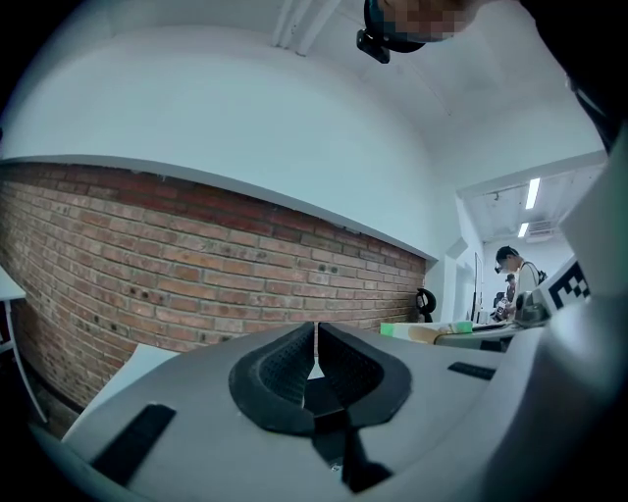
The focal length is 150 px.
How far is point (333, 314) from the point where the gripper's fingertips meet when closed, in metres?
0.647

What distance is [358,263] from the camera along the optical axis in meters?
0.804

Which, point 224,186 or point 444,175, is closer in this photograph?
point 224,186

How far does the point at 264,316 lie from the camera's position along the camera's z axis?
548mm

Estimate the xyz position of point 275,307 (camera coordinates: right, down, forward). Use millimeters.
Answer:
(-164, 234, 572)

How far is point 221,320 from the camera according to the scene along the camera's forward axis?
47.0 cm

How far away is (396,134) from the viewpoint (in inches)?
40.01

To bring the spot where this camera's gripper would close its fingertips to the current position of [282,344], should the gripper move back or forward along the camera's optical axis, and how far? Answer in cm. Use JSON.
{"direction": "back", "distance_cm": 3.9}

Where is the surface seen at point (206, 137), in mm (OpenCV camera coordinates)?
(-380, -394, 372)

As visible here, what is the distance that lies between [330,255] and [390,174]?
0.670 metres

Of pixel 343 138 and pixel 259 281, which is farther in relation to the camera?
pixel 343 138

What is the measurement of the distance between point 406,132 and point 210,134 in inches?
68.84

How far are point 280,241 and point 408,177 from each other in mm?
1074

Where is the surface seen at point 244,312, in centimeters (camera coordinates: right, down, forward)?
(-27.2, 24.0, 51.5)

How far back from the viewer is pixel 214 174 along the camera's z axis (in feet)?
1.278

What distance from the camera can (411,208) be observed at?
920 millimetres

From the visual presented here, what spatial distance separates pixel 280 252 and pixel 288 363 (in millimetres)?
554

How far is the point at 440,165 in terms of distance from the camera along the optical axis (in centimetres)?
124.1

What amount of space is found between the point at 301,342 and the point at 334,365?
26mm

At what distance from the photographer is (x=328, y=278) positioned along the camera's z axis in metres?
0.703

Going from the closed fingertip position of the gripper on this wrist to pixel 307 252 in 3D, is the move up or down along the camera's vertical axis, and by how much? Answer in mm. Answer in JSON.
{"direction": "up", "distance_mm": 44}

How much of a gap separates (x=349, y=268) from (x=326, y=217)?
306mm

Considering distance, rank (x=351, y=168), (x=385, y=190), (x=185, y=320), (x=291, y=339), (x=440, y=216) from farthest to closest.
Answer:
(x=440, y=216)
(x=385, y=190)
(x=351, y=168)
(x=185, y=320)
(x=291, y=339)

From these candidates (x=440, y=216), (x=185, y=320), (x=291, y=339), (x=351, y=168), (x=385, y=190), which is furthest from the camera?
(x=440, y=216)

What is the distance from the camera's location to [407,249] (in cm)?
93.6

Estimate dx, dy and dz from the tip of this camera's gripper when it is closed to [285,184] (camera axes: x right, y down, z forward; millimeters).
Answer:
(-116, -288, 387)
